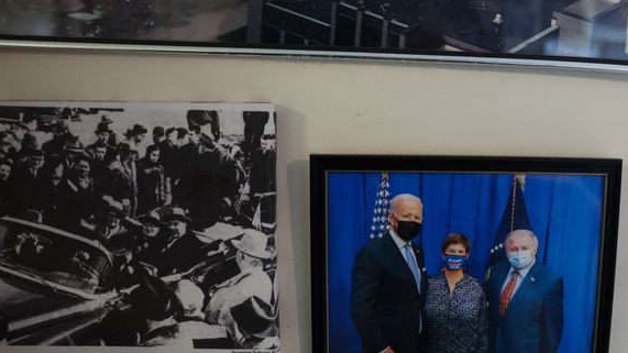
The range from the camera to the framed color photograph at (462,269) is 614 mm.
